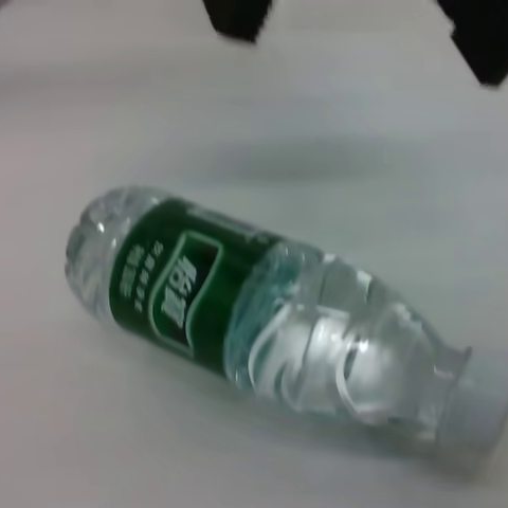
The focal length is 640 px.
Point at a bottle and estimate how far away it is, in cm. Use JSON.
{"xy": [288, 316], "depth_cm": 22.3}
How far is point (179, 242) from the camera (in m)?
0.239
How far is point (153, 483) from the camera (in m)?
0.229
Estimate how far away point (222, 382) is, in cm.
26.2
